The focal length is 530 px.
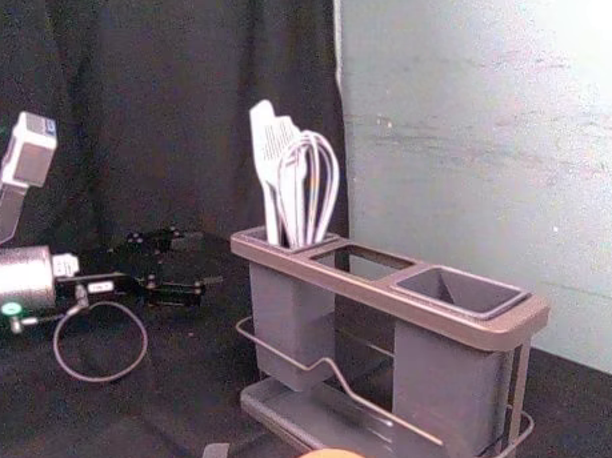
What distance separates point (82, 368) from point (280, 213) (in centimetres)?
29.4

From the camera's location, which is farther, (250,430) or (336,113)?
(336,113)

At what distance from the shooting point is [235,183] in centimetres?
99.3

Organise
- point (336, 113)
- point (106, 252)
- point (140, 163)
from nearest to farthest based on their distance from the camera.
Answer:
point (106, 252), point (140, 163), point (336, 113)

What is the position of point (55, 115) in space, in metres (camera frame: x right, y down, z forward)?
(-0.387, -0.175, 0.815)

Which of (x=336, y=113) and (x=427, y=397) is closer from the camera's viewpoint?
(x=427, y=397)

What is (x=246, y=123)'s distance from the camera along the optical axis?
3.189 ft

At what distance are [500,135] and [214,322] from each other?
0.533 meters

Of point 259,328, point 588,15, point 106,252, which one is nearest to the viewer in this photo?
point 259,328

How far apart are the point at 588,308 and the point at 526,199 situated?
192 millimetres

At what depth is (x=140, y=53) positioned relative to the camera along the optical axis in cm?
86.2

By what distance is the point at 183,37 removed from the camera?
88.5cm

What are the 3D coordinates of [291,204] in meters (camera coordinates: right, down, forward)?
(-0.011, -0.018, 0.395)

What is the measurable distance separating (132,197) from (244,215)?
0.691 ft

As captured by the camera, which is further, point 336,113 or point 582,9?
point 336,113

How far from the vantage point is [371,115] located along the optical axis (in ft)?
3.334

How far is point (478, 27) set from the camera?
81.6 cm

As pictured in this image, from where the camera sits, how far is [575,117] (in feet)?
2.440

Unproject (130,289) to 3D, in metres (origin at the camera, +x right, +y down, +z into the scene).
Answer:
(-0.163, 0.057, 0.482)

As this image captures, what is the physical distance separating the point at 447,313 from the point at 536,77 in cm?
61.9

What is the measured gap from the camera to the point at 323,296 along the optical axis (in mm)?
402

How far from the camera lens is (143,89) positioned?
87.9 centimetres

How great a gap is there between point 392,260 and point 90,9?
27.21 inches
